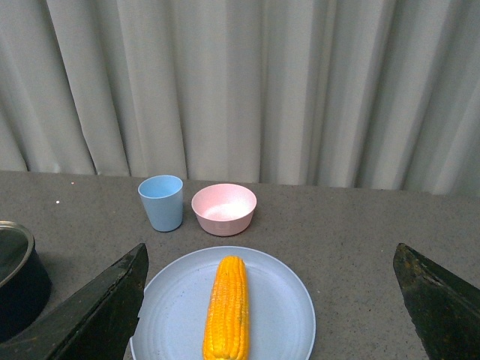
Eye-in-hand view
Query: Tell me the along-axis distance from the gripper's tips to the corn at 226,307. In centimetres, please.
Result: 15.3 cm
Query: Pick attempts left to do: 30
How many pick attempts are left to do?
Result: 30 pick attempts
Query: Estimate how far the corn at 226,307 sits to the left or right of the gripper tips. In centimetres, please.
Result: Left: 2.4 cm
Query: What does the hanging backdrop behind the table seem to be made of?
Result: Fabric
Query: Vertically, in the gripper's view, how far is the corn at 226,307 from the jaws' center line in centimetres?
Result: Down: 23.1 cm
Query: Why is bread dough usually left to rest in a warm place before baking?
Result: The warmth helps the yeast make gas so that the dough rises.
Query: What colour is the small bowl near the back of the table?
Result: The small bowl is pink.
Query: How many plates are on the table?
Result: One
